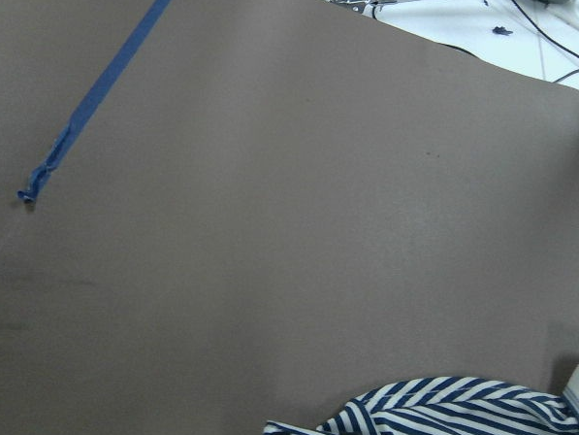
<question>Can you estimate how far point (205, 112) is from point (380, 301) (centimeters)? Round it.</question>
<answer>16</answer>
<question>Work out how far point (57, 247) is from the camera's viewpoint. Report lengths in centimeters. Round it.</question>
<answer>22</answer>
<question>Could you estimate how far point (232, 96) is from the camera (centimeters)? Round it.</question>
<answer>29</answer>
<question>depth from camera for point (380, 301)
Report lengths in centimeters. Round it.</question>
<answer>25</answer>
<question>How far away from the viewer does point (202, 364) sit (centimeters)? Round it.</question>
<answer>21</answer>
